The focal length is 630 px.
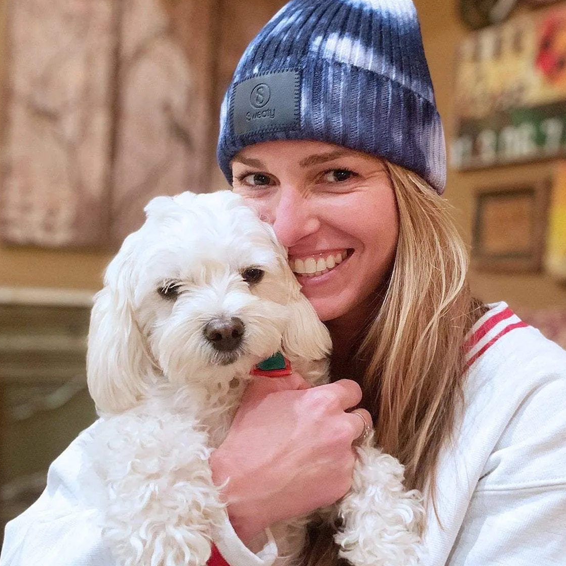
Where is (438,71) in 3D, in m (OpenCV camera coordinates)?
(0.85, -1.15, 3.37)

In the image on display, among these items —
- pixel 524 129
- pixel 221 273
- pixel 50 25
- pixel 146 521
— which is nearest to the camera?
pixel 146 521

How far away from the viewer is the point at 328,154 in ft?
3.55

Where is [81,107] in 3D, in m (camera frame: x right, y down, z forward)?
(-1.10, -0.96, 3.50)

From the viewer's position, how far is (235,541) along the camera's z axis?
2.72 feet

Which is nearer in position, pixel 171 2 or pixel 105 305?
pixel 105 305

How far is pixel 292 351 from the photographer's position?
106cm

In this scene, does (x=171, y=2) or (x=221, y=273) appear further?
(x=171, y=2)

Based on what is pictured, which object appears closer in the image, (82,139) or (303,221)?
(303,221)

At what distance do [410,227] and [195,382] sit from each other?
0.44m

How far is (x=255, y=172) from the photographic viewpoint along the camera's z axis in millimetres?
1163

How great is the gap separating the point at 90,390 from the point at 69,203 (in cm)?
265

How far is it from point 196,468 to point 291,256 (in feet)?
1.34

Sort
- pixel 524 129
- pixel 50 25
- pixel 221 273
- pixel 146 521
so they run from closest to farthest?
1. pixel 146 521
2. pixel 221 273
3. pixel 524 129
4. pixel 50 25

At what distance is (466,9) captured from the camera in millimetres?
3199

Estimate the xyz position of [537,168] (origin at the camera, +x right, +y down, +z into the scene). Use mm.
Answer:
(1181, -528, 2844)

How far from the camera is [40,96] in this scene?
3.43 m

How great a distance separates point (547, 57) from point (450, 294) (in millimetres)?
2212

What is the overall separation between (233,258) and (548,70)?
230 centimetres

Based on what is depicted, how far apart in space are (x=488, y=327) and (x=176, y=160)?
3.06 m

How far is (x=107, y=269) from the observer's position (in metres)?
1.13

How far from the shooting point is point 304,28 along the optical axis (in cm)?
110

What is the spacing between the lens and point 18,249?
351 cm
